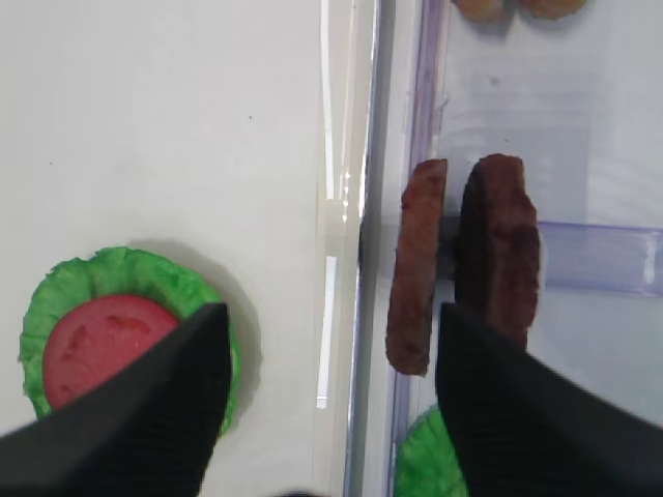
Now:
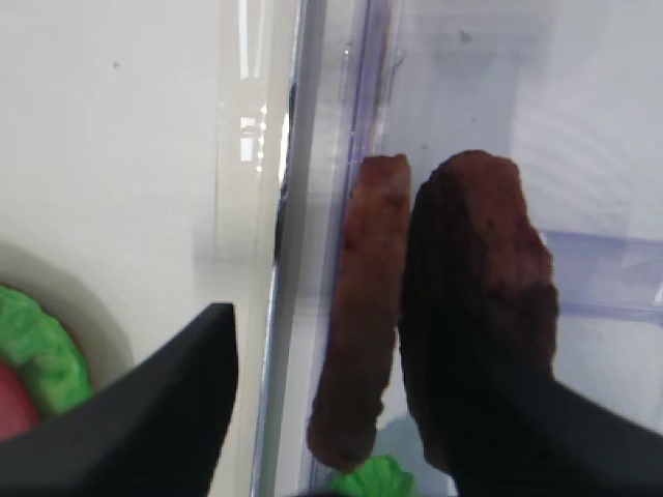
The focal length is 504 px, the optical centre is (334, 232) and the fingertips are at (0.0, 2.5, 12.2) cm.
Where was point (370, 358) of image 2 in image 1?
[420, 272]
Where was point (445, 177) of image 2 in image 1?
[476, 174]
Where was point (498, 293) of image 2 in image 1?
[497, 231]
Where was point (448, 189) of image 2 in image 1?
[475, 180]
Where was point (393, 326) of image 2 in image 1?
[433, 252]
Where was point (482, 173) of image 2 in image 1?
[495, 165]
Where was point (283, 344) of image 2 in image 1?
[368, 318]
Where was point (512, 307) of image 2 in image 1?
[506, 239]
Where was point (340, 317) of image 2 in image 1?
[401, 248]
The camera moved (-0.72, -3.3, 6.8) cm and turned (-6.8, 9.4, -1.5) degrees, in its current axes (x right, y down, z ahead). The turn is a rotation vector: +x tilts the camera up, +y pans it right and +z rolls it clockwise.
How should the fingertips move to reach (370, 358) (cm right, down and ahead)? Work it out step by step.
In image 1: (420, 272)
Lens distortion: small
Without the rotation = (420, 272) rotated by (6.8, -9.4, 1.5) degrees = (336, 213)
Parallax in y = 213 - 358 = -145 px
Pixels from centre = 213 - 232 = -19 px
Depth = (focal length * move down - pixels from centre * move ahead) / parallax = (504 * (-3.3) - (-19) * 6.8) / (-145) = (-1663.2 - (-129.2)) / (-145) = -1534 / (-145) = 10.6 cm
Right of the camera = (x - centre x) * depth / focal length = (370 - 334) * 10.6 / 504 = 0.8 cm
Down from the camera = (y - centre y) * depth / focal length = (358 - 232) * 10.6 / 504 = 2.6 cm
From the fingertips = (right, down, depth) - fingertips = (0.8, 2.6, 10.6) - (0.0, 2.5, 12.2) = (0.8, 0.1, -1.6) cm
Is that point where the fingertips would close? yes
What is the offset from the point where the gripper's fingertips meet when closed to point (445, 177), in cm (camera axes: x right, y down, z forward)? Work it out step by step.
In image 1: (476, 174)
Lens distortion: small
Without the rotation = (476, 174) rotated by (6.8, -9.4, 1.5) degrees = (394, 118)
Parallax in y = 118 - 177 = -59 px
Pixels from centre = 118 - 232 = -114 px
Depth = (focal length * move down - pixels from centre * move ahead) / parallax = (504 * (-3.3) - (-114) * 6.8) / (-59) = (-1663.2 - (-775.2)) / (-59) = -888 / (-59) = 15.1 cm
Right of the camera = (x - centre x) * depth / focal length = (445 - 334) * 15.1 / 504 = 3.3 cm
Down from the camera = (y - centre y) * depth / focal length = (177 - 232) * 15.1 / 504 = -1.6 cm
From the fingertips = (right, down, depth) - fingertips = (3.3, -1.6, 15.1) - (0.0, 2.5, 12.2) = (3.3, -4.1, 2.9) cm
Is that point where the fingertips would close? no
